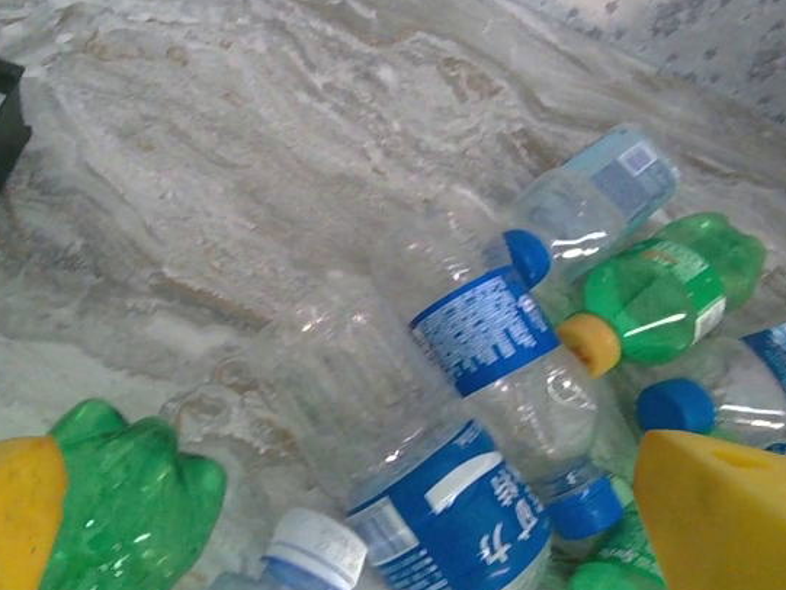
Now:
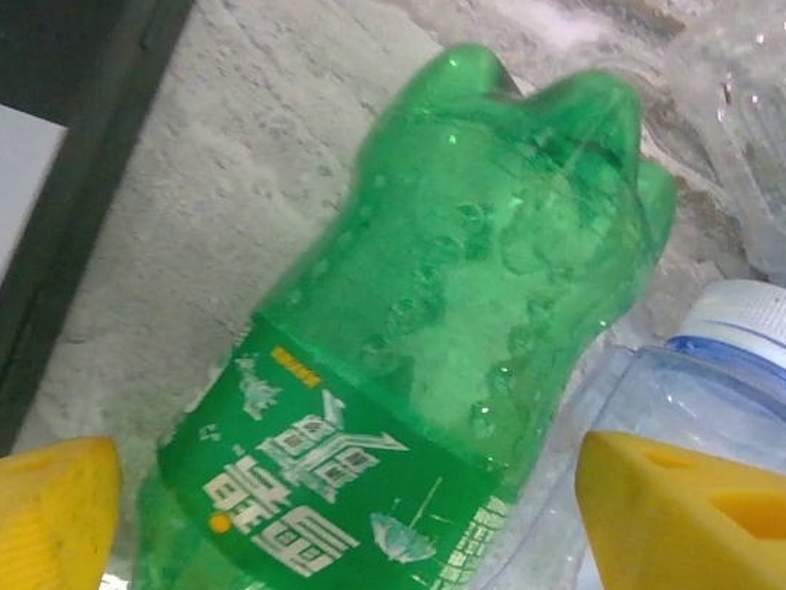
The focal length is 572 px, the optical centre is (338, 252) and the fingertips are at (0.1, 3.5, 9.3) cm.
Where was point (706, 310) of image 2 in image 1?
[279, 533]
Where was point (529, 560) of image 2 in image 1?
out of view
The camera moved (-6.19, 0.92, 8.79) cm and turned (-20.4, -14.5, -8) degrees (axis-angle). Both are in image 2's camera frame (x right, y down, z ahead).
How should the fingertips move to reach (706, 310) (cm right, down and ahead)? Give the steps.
Match in image 1: (279, 533)
Lens distortion: small
With the camera's turn undone = (279, 533) rotated by (20.4, 14.5, 8) degrees = (403, 309)
Parallax in x = 403 − 706 = -303 px
Pixels from centre = 403 − 338 = 65 px
Depth = (focal length × move right − pixels from centre × move ahead) / parallax = (572 × (-6.19) − 65 × 8.79) / (-303) = (-3540.68 − 571.35) / (-303) = -4112.03 / (-303) = 13.6 cm
Right of the camera ≈ 8.9 cm
Down from the camera ≈ 1.4 cm
Offset = (right, down, depth) − fingertips = (8.9, 1.4, 13.6) − (0.1, 3.5, 9.3) = (8.8, -2.1, 4.3) cm
Between the fingers? no
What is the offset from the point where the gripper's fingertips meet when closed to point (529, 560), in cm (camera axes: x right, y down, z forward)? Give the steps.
Match in image 1: out of view, so can't triangulate
Depth by eye ≈ 14.3 cm
Right of the camera = (x − centre x) × depth / focal length = (529 − 338) × 14.3 / 572 = 4.8 cm
Down from the camera = (y − centre y) × depth / focal length = (560 − 252) × 14.3 / 572 = 7.7 cm
Offset = (right, down, depth) − fingertips = (4.8, 7.7, 14.3) − (0.1, 3.5, 9.3) = (4.7, 4.2, 5.0) cm
Between the fingers? no
